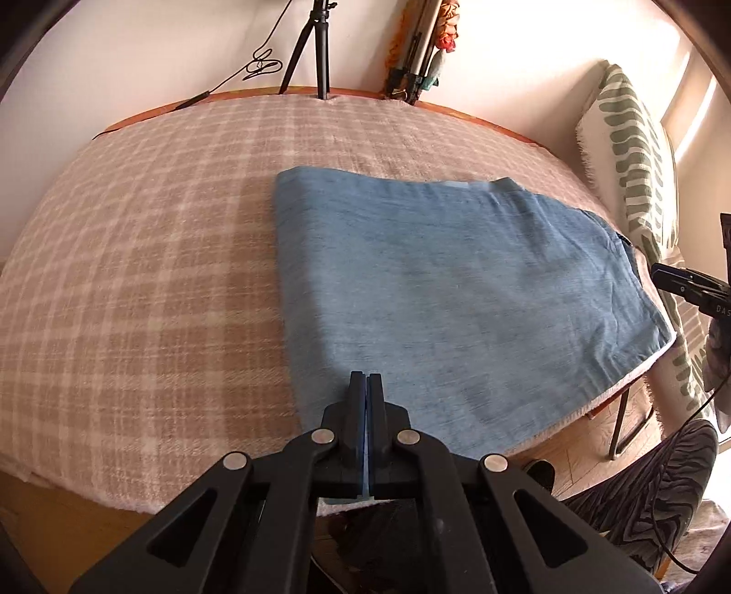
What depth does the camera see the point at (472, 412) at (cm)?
about 14.6 cm
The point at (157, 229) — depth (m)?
about 0.183 m
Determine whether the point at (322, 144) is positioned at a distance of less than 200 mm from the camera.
nope
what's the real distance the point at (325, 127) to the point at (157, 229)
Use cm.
about 25.0 cm
